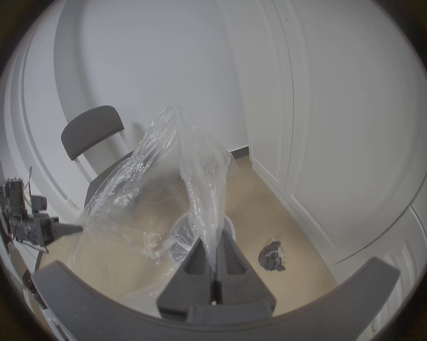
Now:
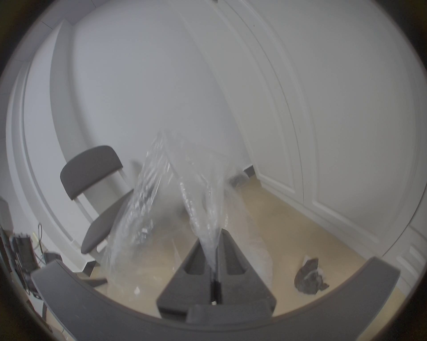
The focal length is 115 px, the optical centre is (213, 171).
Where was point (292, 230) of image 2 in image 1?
[268, 214]
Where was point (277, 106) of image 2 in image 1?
[284, 105]
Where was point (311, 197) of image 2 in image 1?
[290, 190]
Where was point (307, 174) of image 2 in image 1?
[292, 171]
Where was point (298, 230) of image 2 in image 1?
[273, 215]
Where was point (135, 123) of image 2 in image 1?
[140, 86]
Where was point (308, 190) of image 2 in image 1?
[289, 184]
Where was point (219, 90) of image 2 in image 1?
[233, 67]
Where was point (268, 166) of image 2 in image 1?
[262, 152]
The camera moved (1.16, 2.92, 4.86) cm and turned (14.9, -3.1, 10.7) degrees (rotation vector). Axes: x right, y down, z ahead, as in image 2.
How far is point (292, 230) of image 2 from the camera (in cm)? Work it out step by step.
Match in image 1: (268, 214)
Lens distortion: too large to triangulate
Depth ≈ 42.8 cm
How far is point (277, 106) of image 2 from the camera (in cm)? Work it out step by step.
Match in image 1: (284, 105)
Lens distortion: too large to triangulate
Depth ≈ 31.6 cm
